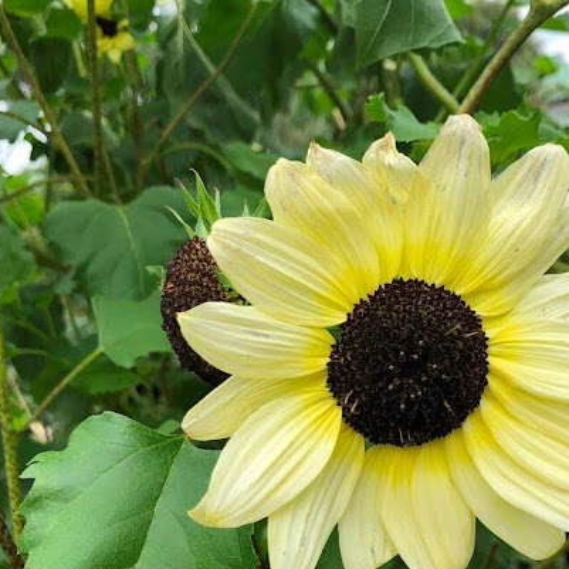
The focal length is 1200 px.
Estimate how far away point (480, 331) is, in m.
0.356
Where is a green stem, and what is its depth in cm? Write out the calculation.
Pixel: (64, 385)
Edge pixels: (29, 424), (100, 348)
Span in pixels = sqrt((100 - 29)^2 + (424 - 348)^2) = 104 px
True span: about 3.7 cm
Depth = focal length * true span / span in pixels = 1200 * 3.7 / 104 = 42.7 cm
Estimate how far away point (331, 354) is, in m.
0.351
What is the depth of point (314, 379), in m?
0.351
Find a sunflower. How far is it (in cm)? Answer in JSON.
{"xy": [417, 363], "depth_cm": 35.0}
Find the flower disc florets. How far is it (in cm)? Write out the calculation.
Pixel: (409, 363)
Edge pixels: (368, 439), (450, 291)
Span in pixels = sqrt((450 - 368)^2 + (439 - 291)^2) = 169 px
True span: about 4.9 cm
Depth = focal length * true span / span in pixels = 1200 * 4.9 / 169 = 34.8 cm
